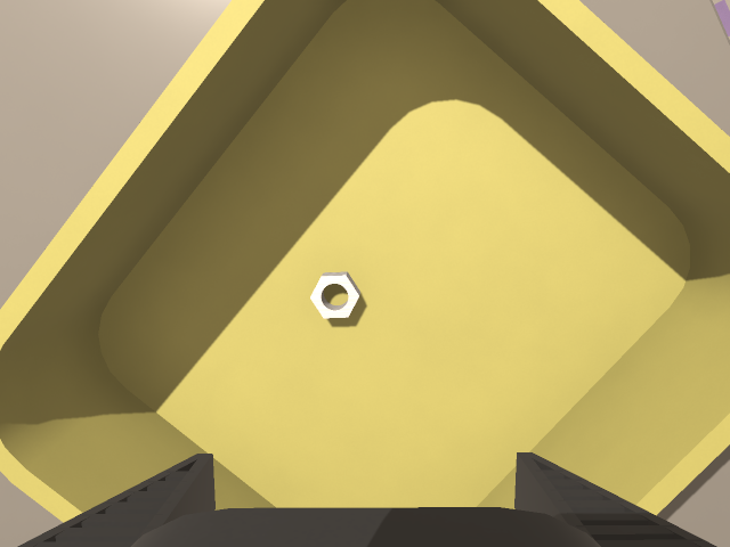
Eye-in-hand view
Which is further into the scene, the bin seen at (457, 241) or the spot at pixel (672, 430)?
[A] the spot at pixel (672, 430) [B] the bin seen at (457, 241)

[B]

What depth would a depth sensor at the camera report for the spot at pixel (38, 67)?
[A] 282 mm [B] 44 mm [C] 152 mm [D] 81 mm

[A]

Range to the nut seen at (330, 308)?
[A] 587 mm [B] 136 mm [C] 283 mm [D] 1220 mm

[C]

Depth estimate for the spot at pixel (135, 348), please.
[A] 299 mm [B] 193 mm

[A]

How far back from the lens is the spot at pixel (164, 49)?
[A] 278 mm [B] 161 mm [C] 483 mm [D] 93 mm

[A]

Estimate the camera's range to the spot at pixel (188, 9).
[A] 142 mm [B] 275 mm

[B]

